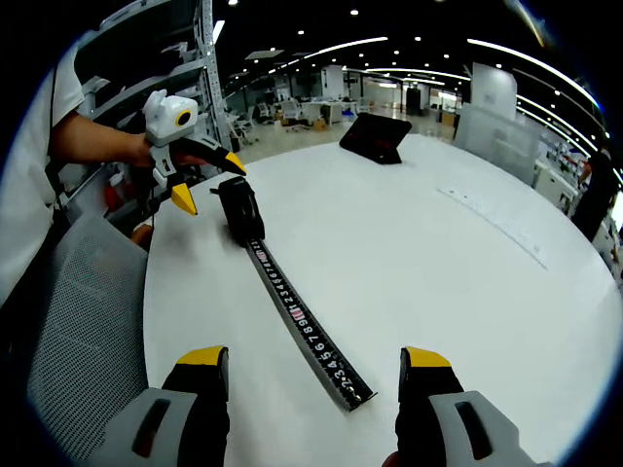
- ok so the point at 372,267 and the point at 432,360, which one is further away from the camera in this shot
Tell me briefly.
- The point at 372,267 lies farther out.
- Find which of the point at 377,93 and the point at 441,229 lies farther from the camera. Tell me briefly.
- The point at 377,93.
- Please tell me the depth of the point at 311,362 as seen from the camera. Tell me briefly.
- Estimated at 16.5 centimeters.
